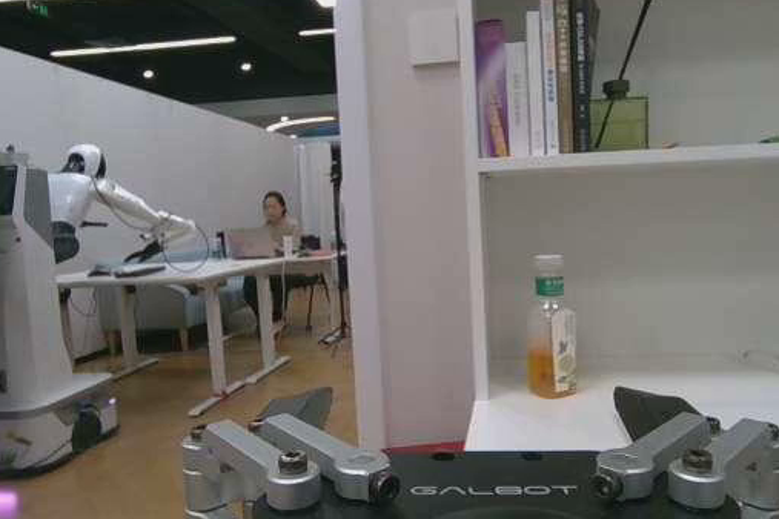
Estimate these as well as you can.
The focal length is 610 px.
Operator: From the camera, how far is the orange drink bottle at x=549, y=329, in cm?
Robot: Estimated at 85.6 centimetres.
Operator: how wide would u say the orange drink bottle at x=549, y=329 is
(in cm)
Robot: roughly 6.8 centimetres
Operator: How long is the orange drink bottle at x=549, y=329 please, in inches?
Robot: I make the orange drink bottle at x=549, y=329 about 8.0 inches.
